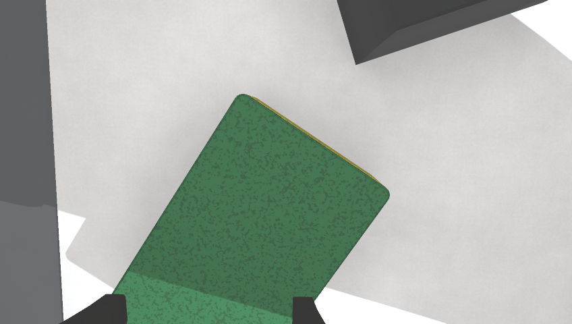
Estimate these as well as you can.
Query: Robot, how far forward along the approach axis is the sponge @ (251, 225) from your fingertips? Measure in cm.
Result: The sponge @ (251, 225): 2.8 cm.
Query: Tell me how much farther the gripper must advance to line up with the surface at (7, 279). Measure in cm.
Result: 6.2 cm in the pointing direction.
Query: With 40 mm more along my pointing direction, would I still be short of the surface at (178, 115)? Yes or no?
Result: yes
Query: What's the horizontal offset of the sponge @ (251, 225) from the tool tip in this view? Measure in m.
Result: It's 0.011 m to the right.
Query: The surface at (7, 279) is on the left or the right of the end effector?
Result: Looks like left.
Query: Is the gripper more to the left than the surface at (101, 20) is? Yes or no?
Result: no
